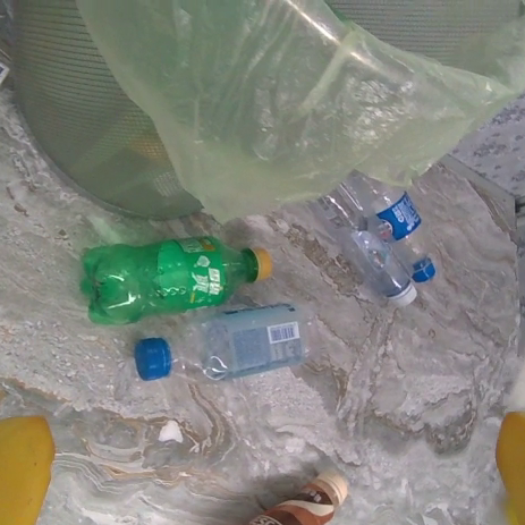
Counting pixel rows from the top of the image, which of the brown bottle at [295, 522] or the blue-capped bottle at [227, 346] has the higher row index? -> The brown bottle.
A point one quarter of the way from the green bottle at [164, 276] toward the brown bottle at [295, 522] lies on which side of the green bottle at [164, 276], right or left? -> Right.
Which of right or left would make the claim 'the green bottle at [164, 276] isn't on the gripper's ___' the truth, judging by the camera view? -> Right.
